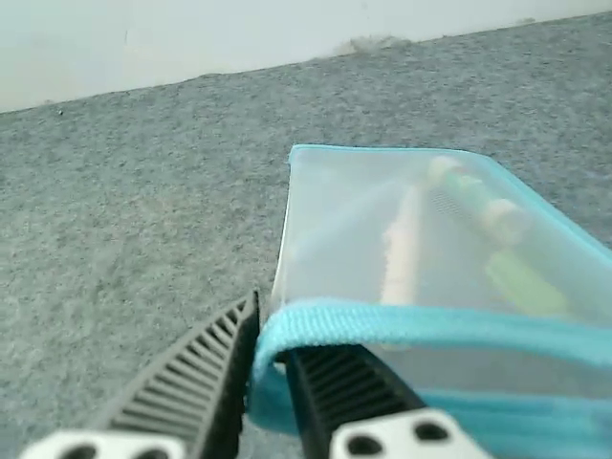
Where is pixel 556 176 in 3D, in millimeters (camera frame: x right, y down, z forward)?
(158, -34, 271)

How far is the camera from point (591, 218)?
244 mm

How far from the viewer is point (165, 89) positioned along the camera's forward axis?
425 millimetres

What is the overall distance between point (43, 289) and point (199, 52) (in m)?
0.265

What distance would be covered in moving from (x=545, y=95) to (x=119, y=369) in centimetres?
34.9

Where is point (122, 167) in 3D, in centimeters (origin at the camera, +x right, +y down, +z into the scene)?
(-14.3, -4.9, 34.2)

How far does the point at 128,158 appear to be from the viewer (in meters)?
0.350

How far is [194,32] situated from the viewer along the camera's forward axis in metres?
0.406

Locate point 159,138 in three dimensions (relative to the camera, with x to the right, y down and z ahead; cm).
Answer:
(-12.2, -7.8, 36.5)

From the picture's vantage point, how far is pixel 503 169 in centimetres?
27.8

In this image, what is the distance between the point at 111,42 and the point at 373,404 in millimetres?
428

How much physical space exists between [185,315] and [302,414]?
6.15 inches

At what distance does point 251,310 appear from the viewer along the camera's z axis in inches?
4.81

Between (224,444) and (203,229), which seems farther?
(203,229)

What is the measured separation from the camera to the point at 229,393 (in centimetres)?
9.2

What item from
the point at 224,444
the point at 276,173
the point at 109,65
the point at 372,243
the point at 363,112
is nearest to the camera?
the point at 224,444

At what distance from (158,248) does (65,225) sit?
0.080m

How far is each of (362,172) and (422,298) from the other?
0.087 metres

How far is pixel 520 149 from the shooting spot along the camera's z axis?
29.3cm

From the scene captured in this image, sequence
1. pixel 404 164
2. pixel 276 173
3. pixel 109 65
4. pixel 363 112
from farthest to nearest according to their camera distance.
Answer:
pixel 109 65
pixel 363 112
pixel 276 173
pixel 404 164

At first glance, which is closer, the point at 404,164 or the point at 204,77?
the point at 404,164

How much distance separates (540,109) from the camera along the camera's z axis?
0.322m

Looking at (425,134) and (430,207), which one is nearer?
(430,207)
